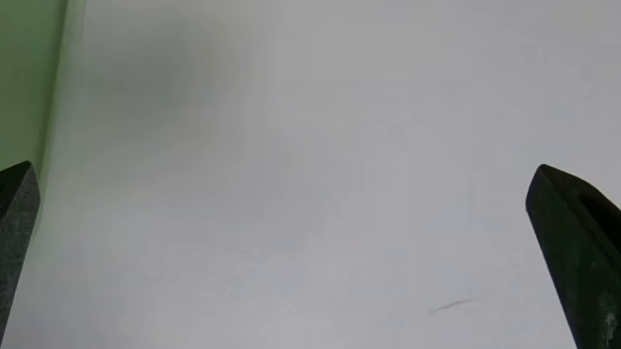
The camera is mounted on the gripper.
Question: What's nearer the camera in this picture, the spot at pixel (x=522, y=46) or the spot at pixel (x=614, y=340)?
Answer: spot at pixel (x=614, y=340)

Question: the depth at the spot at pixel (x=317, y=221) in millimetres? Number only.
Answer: 304

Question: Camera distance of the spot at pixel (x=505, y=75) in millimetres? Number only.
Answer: 335

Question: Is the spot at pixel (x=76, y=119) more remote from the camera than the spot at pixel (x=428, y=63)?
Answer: no

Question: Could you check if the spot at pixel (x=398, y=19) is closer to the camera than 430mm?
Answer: yes

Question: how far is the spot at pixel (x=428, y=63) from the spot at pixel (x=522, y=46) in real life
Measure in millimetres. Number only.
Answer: 50

